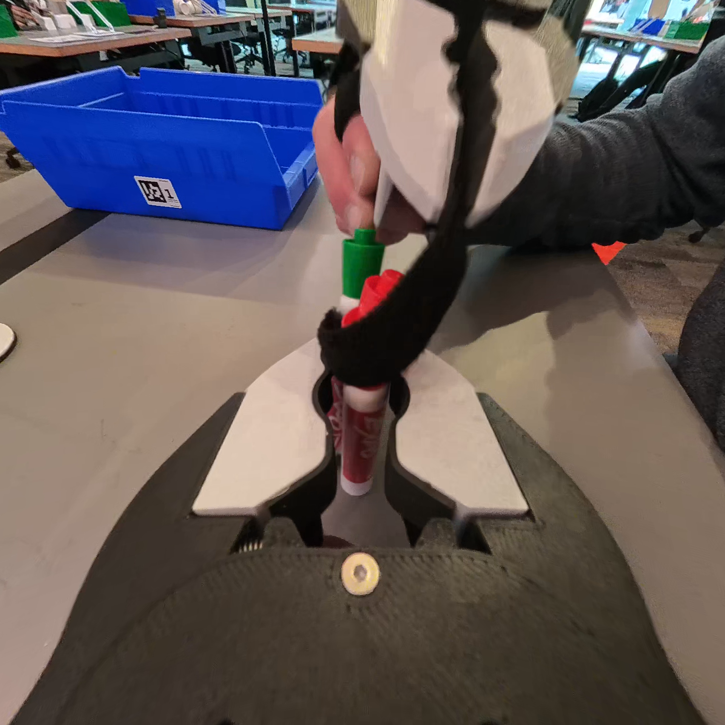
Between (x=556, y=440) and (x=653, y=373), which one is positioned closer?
(x=556, y=440)

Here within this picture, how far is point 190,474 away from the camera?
0.227ft

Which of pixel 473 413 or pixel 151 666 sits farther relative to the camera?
pixel 473 413

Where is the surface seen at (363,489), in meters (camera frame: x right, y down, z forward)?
(0.000, 0.067, 0.160)

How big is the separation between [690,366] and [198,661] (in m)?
0.32

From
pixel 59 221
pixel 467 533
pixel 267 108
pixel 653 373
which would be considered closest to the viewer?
pixel 467 533

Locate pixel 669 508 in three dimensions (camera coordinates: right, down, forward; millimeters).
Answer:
(173, 82, 171)

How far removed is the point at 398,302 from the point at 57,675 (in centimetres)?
8.3

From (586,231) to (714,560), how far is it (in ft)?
0.91

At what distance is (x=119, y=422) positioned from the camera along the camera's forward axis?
7.59 inches

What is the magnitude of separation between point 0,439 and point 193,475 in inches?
8.41

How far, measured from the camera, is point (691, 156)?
256mm

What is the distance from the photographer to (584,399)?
21.7 cm

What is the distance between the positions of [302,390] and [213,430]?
26 millimetres

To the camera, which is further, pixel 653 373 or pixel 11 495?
pixel 653 373

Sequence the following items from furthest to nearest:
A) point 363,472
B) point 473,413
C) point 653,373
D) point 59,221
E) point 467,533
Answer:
point 59,221 > point 653,373 > point 363,472 > point 473,413 > point 467,533

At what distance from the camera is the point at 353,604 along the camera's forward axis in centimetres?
4.6

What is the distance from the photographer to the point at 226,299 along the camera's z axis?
27.2 centimetres

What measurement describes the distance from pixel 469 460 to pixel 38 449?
0.799ft

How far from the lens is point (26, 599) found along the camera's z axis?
13.7cm

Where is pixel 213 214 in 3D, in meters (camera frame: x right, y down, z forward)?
(-0.169, -0.168, 0.344)

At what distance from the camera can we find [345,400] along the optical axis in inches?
4.37

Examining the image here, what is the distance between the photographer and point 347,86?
11.3 cm
